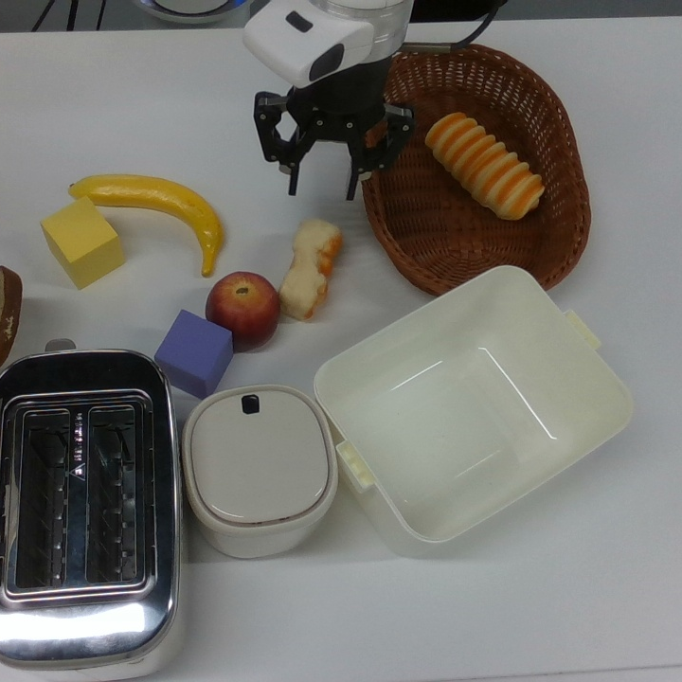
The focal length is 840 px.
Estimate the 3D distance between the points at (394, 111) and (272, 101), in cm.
10.5
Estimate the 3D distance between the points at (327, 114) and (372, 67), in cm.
7.4
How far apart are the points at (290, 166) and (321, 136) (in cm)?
4.5
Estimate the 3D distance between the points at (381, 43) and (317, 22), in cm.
5.3
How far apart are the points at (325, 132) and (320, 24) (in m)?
0.140
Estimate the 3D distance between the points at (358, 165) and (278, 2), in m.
0.186
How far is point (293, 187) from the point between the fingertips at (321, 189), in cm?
3.2
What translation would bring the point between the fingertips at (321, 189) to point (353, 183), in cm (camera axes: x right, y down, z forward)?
2.8, -0.2, -2.4
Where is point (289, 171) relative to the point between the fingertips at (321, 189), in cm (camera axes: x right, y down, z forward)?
-3.2, -1.2, -2.5
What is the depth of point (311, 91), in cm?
68.1
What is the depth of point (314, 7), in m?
0.611
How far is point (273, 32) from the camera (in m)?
0.609
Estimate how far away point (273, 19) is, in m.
0.614
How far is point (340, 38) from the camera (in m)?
0.603
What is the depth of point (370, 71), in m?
0.655
